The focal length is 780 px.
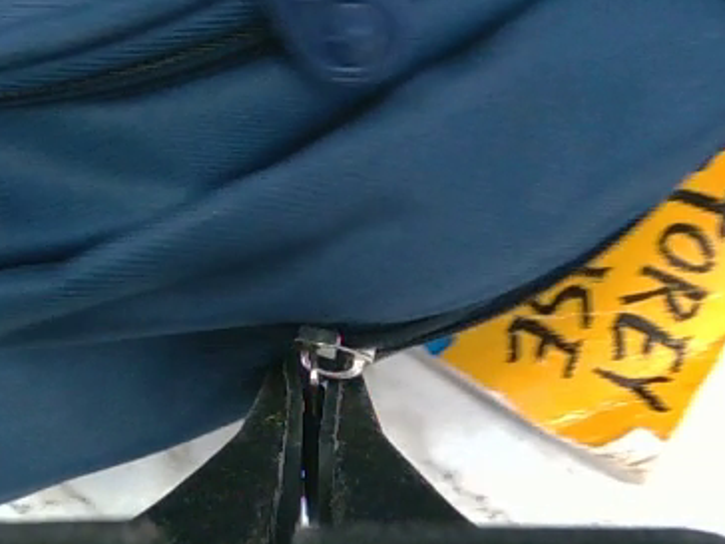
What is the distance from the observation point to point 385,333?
126 millimetres

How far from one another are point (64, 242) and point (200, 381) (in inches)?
1.73

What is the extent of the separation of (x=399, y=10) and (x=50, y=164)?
4.6cm

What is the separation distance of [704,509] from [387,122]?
0.444ft

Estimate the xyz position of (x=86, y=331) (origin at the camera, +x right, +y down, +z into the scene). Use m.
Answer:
(-0.038, 0.008, 0.107)

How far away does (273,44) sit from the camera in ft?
0.31

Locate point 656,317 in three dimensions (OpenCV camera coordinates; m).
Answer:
(0.064, 0.010, 0.171)

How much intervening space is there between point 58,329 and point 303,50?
1.96 inches

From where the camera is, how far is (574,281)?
177 millimetres

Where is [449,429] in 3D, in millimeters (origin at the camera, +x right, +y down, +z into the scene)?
(22, 40, 197)

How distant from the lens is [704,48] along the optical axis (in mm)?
123

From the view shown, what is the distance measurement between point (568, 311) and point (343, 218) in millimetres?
87

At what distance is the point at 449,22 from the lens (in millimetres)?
102

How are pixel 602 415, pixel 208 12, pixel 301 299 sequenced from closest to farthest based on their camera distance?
pixel 208 12 → pixel 301 299 → pixel 602 415

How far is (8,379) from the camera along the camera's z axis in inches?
4.97

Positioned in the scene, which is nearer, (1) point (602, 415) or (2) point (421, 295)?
(2) point (421, 295)

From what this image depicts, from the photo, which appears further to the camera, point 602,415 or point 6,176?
point 602,415

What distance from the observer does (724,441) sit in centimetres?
18.6

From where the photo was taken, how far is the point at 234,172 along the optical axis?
9.9cm

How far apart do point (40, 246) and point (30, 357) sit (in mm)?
35

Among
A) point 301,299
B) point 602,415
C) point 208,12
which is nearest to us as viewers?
point 208,12

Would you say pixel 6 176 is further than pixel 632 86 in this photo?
No

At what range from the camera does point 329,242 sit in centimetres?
10.6
